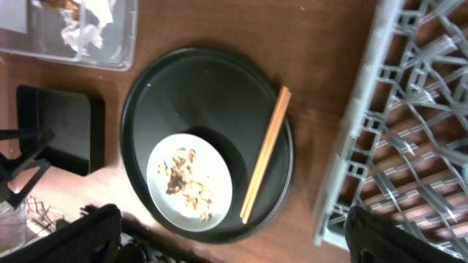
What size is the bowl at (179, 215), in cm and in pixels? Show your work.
True size ≈ 18.7 cm
Edge pixels: (173, 134), (205, 230)
Size in the image = √((205 − 173)² + (230 − 134)²) = 101 px
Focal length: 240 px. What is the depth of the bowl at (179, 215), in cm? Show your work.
Depth = focal length × true size ÷ size in the image = 240 × 18.7 ÷ 101 = 44.4 cm
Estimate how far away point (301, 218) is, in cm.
38.6
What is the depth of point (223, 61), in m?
0.406
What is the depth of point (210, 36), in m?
0.416
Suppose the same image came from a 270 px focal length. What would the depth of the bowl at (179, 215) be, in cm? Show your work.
Depth = focal length × true size ÷ size in the image = 270 × 18.7 ÷ 101 = 50.0 cm
